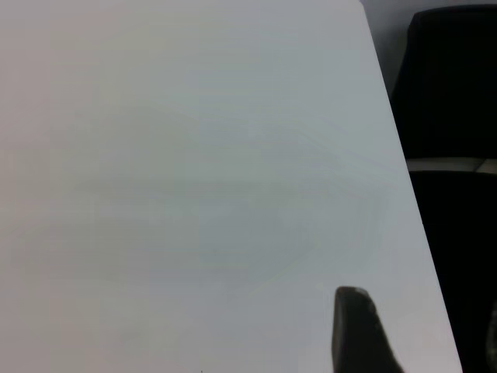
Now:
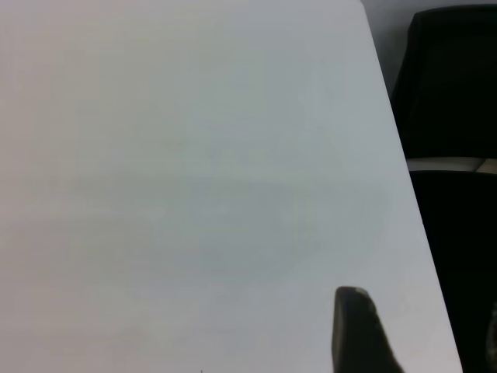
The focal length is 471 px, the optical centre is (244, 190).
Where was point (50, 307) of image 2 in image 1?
[50, 308]
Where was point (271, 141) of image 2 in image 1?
[270, 142]
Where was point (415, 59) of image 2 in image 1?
[414, 59]
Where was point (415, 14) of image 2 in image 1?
[415, 14]
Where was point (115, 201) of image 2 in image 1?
[115, 202]
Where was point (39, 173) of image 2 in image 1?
[39, 174]
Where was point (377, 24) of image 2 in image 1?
[376, 24]
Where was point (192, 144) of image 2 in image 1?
[192, 145]
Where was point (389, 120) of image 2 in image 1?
[388, 120]
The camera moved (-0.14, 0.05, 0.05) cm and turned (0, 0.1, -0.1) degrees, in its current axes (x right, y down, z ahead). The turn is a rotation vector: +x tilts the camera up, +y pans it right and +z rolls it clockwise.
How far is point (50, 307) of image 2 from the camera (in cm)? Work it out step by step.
In image 1: (50, 308)
Lens distortion: small
With the camera's turn undone = (50, 308) rotated by (0, -0.1, 0.1) degrees = (49, 308)
Shift in x = 49 − 50 = -1 px, too small to triangulate
Depth by eye ≈ 45.6 cm
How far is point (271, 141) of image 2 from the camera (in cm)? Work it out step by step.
In image 1: (270, 142)
Lens distortion: small
With the camera's turn undone = (270, 142) rotated by (0, -0.1, 0.1) degrees = (269, 142)
Shift in x = 269 − 271 = -2 px, too small to triangulate
Depth by eye ≈ 58.2 cm
